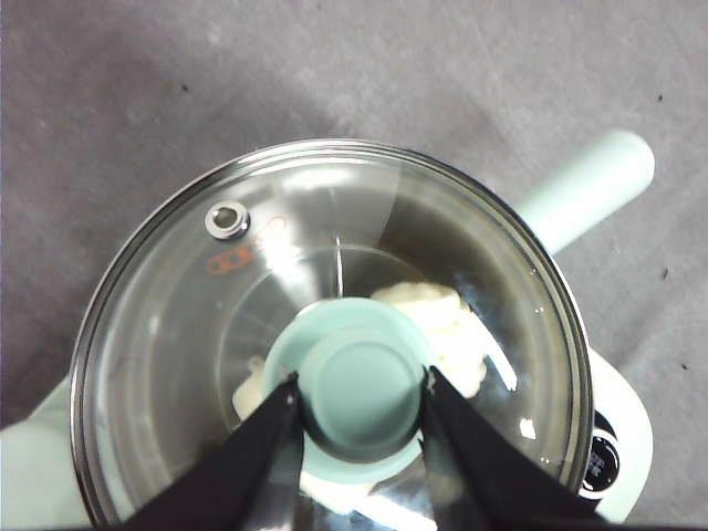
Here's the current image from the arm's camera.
| point x=549, y=37 or point x=578, y=466 farther away | point x=549, y=37 |
| lens-to-point x=689, y=252 distance (inches) | 13.6 |
| measured distance point x=102, y=414 to point x=578, y=466 (inches) | 5.7 |
| point x=407, y=230 distance from lens (inches) | 6.9 |
| depth reading for point x=551, y=297 (inches) | 6.5 |
| true distance point x=407, y=230 to point x=239, y=20 (inches) | 9.2 |
| camera-to-point x=102, y=414 distance (inches) | 5.8 |
